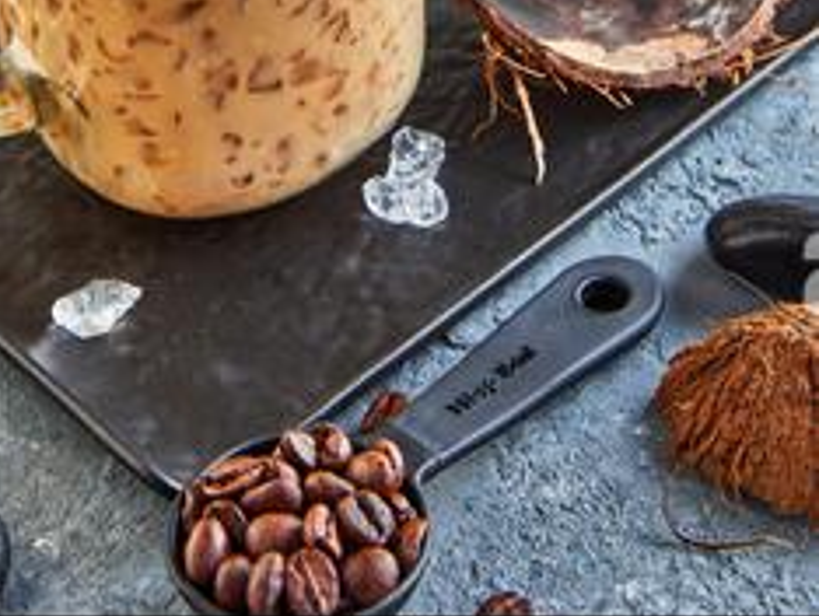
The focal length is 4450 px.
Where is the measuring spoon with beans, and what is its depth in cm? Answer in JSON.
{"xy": [376, 484], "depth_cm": 81.7}
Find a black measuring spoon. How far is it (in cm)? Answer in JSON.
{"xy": [495, 386], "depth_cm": 84.9}
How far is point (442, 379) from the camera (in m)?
0.849
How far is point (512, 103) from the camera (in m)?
0.928
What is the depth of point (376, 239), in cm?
89.0
